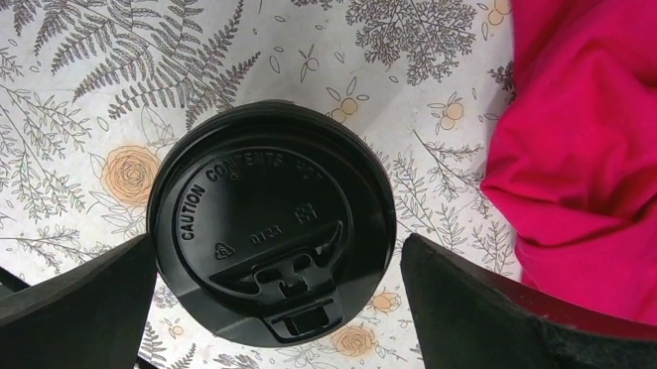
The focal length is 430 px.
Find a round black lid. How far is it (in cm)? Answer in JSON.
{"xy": [271, 210], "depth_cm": 14.0}
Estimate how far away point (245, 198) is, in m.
0.138
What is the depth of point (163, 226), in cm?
14.3
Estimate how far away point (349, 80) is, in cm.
24.0
